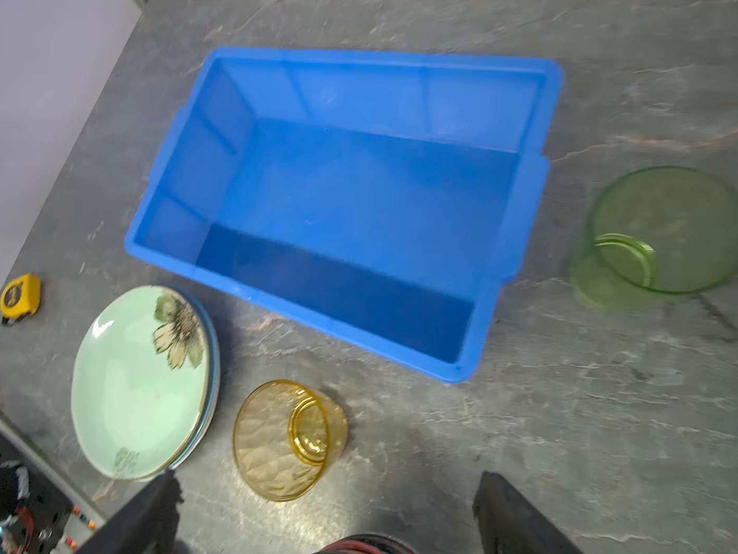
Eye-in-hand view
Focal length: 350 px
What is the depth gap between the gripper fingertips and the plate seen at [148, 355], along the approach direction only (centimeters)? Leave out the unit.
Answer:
29.5
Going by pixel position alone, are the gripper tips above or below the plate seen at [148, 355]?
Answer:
below
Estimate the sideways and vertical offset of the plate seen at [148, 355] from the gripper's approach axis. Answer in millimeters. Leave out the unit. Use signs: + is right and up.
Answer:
(-215, -171)
